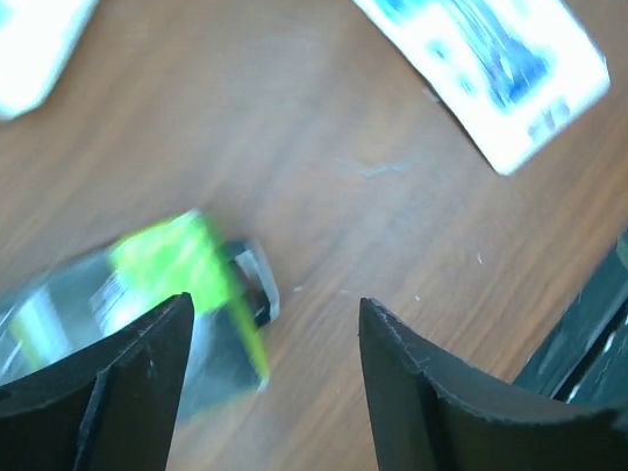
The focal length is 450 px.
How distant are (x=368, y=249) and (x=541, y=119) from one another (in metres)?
0.14

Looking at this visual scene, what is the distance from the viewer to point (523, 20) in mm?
297

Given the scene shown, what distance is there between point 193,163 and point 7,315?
5.08 inches

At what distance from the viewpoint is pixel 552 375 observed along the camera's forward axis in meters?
0.32

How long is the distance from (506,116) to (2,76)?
0.30m

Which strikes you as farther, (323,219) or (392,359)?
(323,219)

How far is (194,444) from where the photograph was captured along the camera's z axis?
28.5 centimetres

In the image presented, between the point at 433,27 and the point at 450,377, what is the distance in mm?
266

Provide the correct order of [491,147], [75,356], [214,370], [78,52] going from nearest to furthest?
[75,356], [214,370], [78,52], [491,147]

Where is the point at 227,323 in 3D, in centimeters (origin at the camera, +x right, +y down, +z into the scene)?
(-4.5, 4.5, 23.1)

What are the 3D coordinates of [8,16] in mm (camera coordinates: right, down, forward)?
(-169, -121, 241)

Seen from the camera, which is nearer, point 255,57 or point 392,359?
point 392,359

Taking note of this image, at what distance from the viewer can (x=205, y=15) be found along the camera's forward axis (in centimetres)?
27.4

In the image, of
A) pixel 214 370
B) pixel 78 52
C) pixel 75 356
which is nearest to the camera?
pixel 75 356

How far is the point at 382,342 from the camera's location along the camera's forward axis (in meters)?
0.11

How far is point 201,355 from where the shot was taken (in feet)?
0.75

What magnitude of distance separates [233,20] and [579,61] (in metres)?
0.23

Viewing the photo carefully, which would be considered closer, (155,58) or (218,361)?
(218,361)

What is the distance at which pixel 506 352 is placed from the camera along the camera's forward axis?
0.31 m

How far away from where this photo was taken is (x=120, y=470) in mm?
86

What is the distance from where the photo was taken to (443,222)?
0.30 meters

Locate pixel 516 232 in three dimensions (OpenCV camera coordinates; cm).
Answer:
(13.5, -0.2, 30.6)
